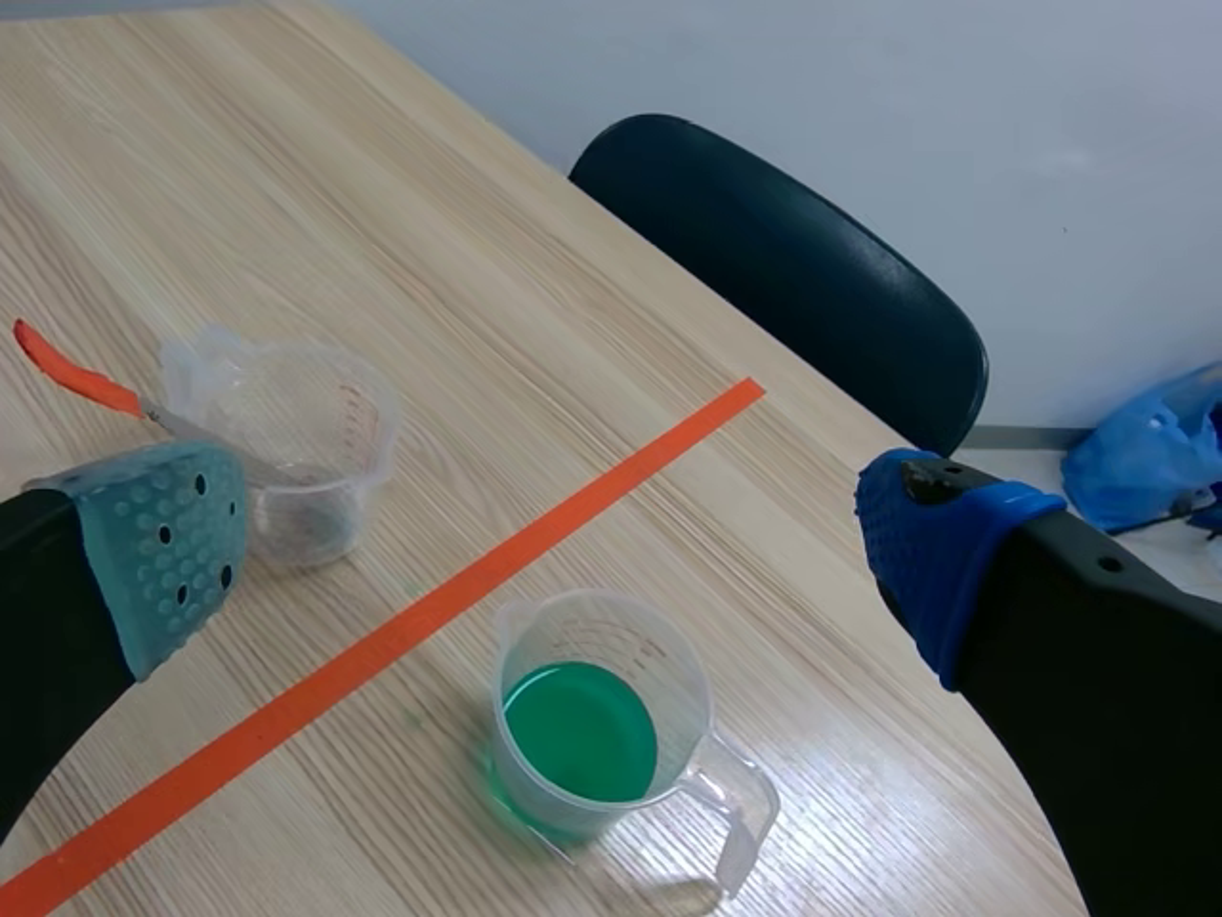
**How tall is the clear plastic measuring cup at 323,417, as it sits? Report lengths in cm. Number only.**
8.4

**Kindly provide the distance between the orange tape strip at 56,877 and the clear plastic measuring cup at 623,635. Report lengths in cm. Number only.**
23.9

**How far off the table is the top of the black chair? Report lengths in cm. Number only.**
6.8

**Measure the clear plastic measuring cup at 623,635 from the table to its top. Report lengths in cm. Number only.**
8.3

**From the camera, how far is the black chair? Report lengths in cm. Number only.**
64.7

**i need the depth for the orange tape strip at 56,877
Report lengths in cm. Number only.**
28.3

